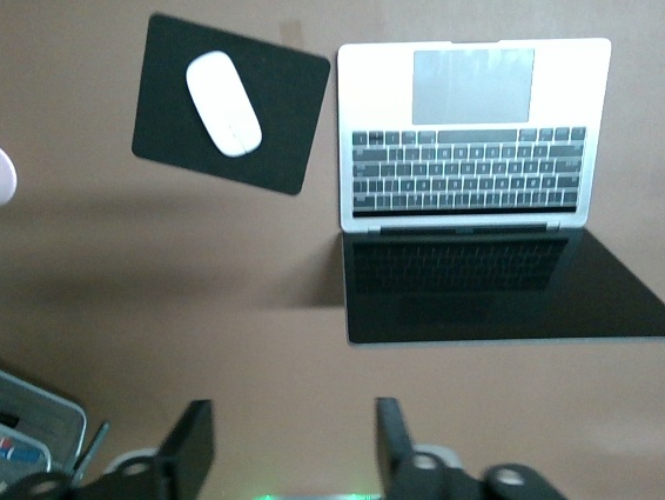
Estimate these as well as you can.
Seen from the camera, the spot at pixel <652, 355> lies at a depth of 0.622 m.
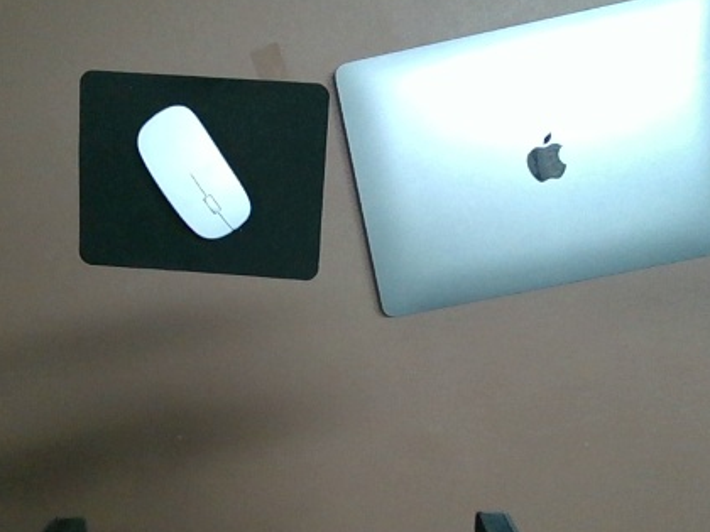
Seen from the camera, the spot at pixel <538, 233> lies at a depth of 0.546 m.
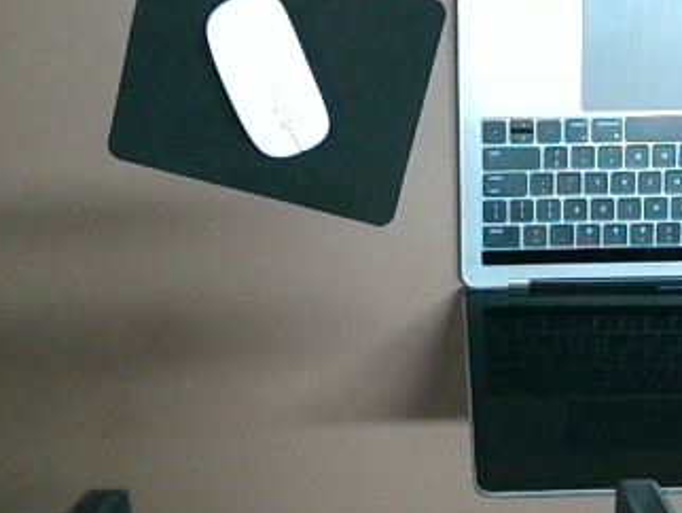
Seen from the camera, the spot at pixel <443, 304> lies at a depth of 0.593 m.
